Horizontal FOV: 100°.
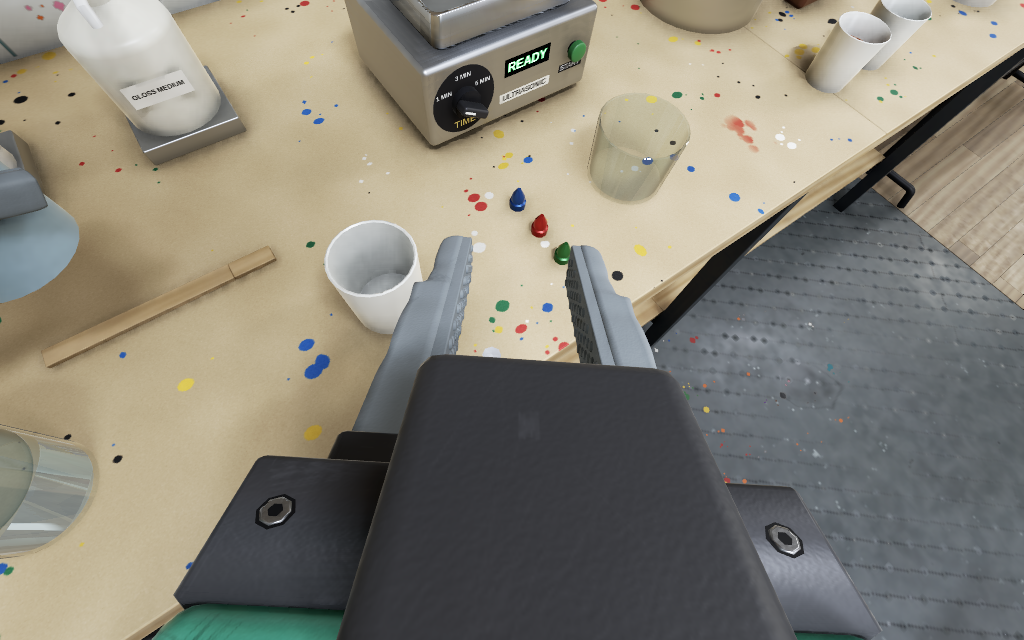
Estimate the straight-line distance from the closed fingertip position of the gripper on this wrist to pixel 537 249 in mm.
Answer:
287

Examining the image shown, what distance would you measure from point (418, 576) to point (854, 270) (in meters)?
1.928

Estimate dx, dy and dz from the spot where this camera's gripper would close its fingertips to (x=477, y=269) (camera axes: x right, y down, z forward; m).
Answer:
(-0.038, -0.028, 0.267)

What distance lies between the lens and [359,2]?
44.5 centimetres

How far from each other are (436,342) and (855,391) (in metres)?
1.643

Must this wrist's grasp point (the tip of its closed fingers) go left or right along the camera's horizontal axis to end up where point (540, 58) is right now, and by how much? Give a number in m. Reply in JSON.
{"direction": "right", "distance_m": 0.028}

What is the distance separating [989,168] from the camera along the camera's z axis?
1765 mm

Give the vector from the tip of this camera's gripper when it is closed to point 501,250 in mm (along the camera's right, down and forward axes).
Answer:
(-14, -49, 279)

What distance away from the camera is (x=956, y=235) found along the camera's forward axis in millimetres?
1607

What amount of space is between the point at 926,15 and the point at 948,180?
1.690 m

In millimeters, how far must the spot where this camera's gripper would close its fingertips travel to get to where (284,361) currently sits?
305

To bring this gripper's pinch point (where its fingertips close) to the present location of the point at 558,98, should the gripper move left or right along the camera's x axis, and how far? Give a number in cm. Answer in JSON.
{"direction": "right", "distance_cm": 5.6}

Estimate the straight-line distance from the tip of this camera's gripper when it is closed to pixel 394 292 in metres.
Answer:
0.191

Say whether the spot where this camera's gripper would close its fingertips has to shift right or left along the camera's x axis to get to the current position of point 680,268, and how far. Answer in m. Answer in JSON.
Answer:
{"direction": "right", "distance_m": 0.172}

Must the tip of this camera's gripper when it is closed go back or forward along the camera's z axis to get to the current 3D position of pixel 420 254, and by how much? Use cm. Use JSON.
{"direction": "forward", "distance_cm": 27.1}

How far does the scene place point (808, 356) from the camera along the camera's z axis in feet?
4.490

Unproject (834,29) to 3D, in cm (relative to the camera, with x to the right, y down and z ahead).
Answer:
(40.1, -36.1, 53.6)

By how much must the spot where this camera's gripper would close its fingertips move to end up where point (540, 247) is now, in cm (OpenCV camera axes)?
(2.7, -5.3, 28.3)

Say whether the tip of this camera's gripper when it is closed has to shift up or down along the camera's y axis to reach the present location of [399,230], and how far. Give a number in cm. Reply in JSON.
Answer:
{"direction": "up", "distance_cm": 5.1}

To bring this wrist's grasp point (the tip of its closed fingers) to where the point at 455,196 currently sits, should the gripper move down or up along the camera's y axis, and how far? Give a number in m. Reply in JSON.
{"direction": "up", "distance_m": 0.112}
